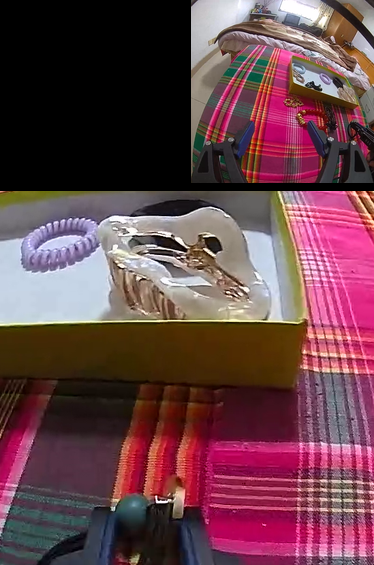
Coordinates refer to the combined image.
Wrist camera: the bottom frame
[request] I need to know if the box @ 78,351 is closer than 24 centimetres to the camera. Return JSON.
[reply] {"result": true}
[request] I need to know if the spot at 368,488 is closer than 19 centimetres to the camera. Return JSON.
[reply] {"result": true}
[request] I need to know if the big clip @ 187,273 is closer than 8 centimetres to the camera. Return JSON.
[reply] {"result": false}
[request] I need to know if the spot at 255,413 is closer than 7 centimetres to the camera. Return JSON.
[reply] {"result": false}
